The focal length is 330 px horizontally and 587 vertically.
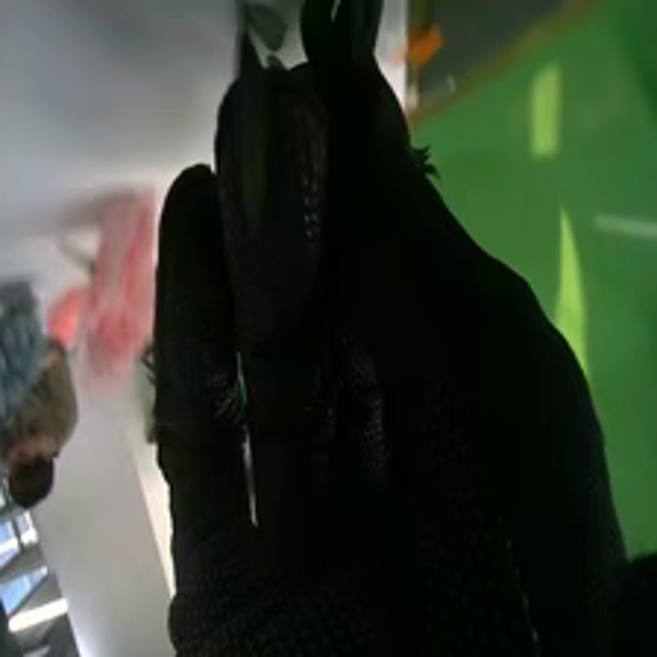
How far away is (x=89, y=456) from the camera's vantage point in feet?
8.73

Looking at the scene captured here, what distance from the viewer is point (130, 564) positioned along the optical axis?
273.7 cm

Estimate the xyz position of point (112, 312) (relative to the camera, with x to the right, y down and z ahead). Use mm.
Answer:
(-80, -3, 120)

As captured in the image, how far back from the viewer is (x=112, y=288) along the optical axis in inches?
4.61

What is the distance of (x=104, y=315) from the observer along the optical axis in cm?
11.7

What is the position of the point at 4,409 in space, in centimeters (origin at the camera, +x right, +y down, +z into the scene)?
(-14.3, 2.0, 14.4)

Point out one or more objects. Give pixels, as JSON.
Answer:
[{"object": "green sprig", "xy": [265, 24]}]

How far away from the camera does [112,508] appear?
2.69 meters

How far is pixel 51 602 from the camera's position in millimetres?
2911

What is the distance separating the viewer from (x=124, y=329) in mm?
127

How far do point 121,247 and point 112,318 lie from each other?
1.6 cm

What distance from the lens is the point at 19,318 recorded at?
0.14 metres
